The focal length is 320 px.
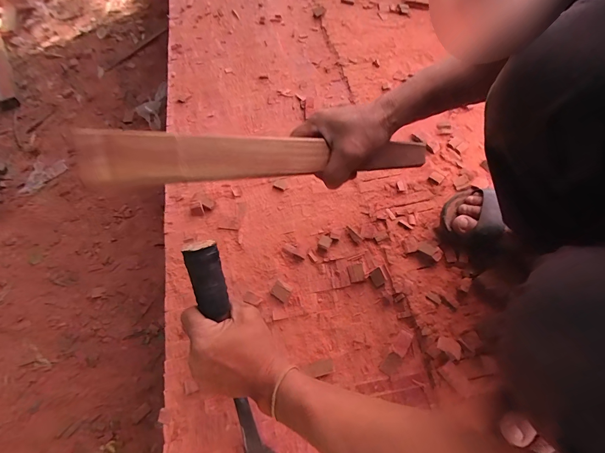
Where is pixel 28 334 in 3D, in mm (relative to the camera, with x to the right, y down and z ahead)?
(-1194, 473, 1375)

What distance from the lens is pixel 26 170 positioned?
1.78 m

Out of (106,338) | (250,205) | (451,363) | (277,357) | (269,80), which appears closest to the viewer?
(277,357)

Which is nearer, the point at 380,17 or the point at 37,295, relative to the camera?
the point at 380,17

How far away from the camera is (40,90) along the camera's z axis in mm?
2137

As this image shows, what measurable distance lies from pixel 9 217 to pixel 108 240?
1.891ft

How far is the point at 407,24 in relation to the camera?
2.516 ft

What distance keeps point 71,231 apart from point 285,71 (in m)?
1.50

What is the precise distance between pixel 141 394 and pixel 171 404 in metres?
1.07

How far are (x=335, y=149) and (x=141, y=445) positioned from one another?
1.42 meters

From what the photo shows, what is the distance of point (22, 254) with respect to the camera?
154.5 cm

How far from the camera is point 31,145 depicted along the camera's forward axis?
187.8 centimetres

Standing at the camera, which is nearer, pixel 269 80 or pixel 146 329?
pixel 269 80

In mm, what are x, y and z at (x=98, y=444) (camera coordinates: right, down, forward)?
(-796, 852, 1230)

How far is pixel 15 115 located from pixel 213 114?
215.3 cm

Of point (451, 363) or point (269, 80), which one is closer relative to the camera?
point (451, 363)

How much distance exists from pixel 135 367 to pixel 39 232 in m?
0.90

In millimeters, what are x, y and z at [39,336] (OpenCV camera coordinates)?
(-1144, 479, 1373)

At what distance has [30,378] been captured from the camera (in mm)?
1311

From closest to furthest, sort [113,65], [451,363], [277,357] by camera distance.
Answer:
[277,357], [451,363], [113,65]

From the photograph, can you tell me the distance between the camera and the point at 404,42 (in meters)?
0.74

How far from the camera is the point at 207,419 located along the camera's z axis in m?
0.43

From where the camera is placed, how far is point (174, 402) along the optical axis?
0.45 m
